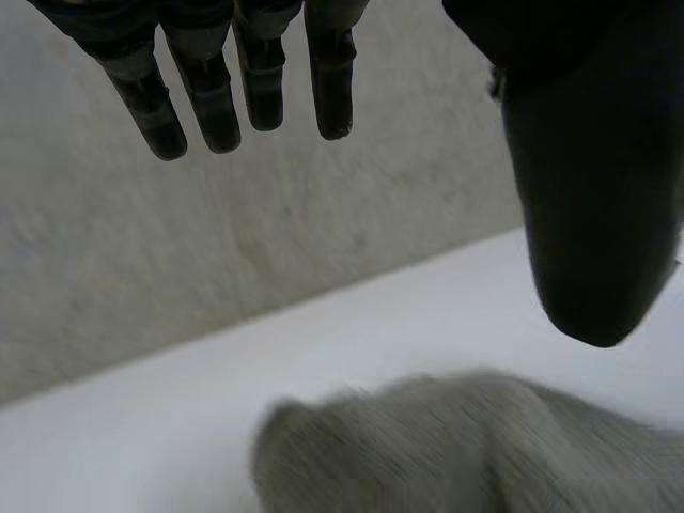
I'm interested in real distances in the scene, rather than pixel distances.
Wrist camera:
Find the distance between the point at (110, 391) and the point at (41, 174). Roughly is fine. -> 0.28 m
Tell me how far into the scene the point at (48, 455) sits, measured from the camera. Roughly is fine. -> 0.40 m
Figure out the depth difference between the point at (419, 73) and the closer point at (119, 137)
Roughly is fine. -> 0.20 m
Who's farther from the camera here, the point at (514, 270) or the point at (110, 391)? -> the point at (514, 270)
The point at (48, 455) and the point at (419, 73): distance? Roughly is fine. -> 0.74 m
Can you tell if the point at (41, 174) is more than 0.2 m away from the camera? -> yes
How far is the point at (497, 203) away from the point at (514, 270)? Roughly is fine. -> 0.26 m
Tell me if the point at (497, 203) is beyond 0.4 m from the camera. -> yes
